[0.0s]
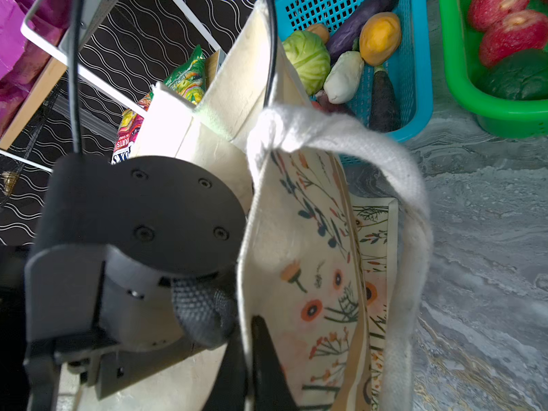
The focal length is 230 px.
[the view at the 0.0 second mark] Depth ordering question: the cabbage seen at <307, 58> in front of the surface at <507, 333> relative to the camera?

no

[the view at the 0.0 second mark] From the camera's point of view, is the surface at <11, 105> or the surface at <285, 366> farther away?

the surface at <11, 105>

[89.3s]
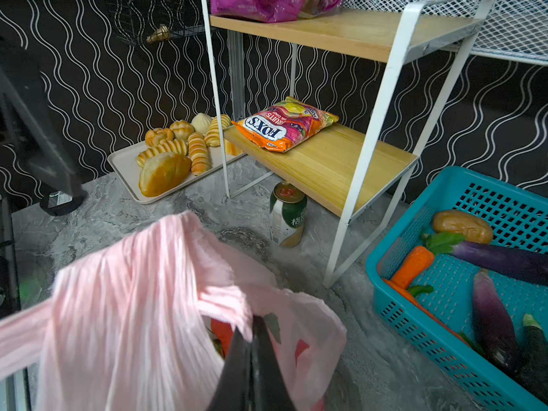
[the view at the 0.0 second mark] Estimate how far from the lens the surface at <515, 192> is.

0.273 meters

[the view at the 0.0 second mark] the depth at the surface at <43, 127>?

0.626 meters

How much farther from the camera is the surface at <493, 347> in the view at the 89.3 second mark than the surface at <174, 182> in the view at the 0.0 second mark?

0.238 meters

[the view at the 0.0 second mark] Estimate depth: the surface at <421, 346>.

0.269 meters

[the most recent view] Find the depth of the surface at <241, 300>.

0.087 meters

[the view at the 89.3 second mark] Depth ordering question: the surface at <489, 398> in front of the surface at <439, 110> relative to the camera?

yes

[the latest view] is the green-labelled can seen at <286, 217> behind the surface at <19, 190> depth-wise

no

